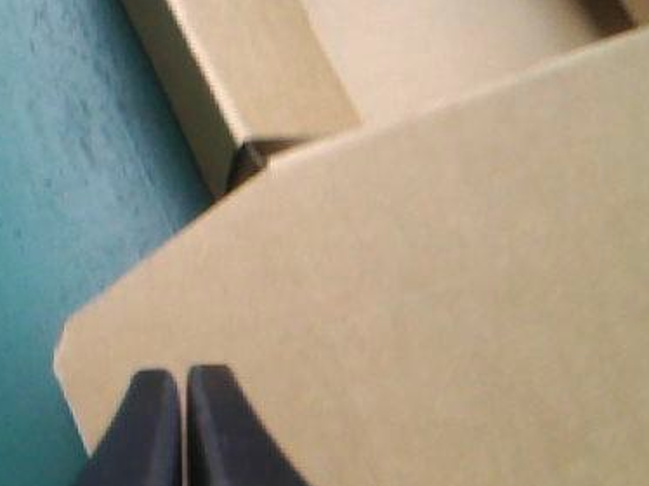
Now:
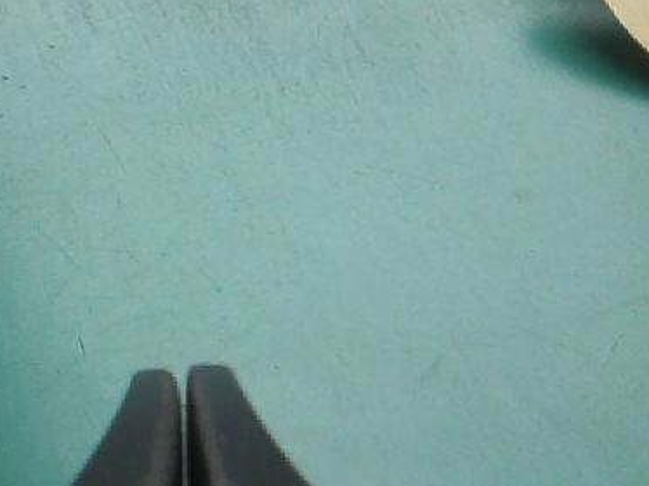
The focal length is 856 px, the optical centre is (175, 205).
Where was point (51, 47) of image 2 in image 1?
[47, 184]
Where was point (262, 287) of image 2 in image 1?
hidden
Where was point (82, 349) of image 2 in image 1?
out of view
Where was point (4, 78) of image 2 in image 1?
out of view
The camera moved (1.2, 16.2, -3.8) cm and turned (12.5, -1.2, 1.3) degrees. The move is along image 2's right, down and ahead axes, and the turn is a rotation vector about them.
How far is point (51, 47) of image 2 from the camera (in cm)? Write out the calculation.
In image 1: (47, 184)
Lens distortion: small
With the camera's turn undone = (47, 184) rotated by (-12.5, 1.2, -1.3) degrees = (65, 375)
Shift in y = 375 - 47 = 328 px
Pixels from centre = 375 - 205 = 170 px
Depth = (focal length * move down - pixels from centre * move ahead) / shift = (856 * 16.2 - 170 * (-3.8)) / 328 = (13867.2 - (-646)) / 328 = 14513.2 / 328 = 44.2 cm
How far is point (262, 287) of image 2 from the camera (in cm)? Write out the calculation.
In image 1: hidden, so can't triangulate
Estimated depth: about 37.6 cm
